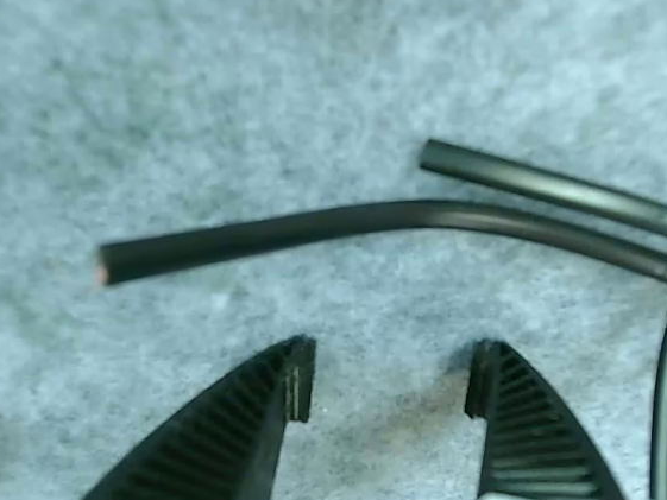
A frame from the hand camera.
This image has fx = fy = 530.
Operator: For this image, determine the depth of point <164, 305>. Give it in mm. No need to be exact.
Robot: 164
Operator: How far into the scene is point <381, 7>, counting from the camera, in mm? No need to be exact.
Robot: 128
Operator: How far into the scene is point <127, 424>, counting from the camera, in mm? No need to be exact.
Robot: 191
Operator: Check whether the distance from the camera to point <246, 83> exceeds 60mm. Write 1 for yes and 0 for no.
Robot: 1
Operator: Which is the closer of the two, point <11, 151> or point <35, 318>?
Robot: point <11, 151>
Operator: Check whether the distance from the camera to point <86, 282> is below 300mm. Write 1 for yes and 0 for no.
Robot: 1
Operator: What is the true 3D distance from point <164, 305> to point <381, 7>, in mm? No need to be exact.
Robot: 104
